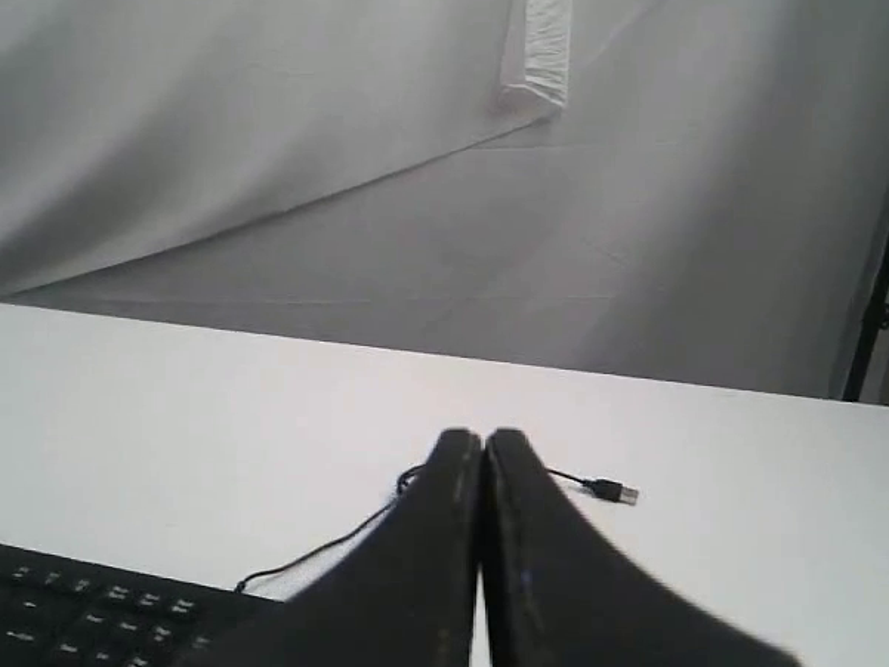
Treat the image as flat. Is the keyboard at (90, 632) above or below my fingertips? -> below
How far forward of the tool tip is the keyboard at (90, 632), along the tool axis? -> 179 mm
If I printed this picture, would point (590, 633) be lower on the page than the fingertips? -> yes
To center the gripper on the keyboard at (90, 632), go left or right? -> left
